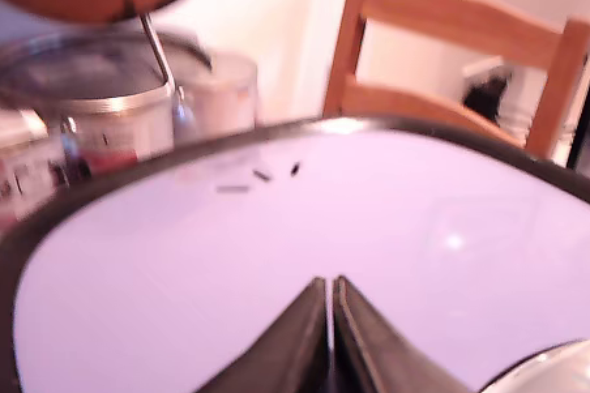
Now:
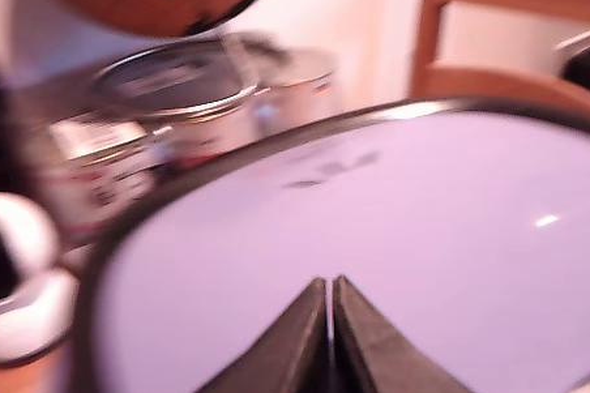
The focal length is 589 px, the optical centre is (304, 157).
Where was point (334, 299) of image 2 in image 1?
on the gripper
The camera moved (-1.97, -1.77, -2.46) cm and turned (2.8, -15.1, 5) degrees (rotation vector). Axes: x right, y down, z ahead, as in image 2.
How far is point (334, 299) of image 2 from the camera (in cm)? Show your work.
In image 1: it moves with the camera, so can't triangulate
Depth by eye ≈ 11.8 cm
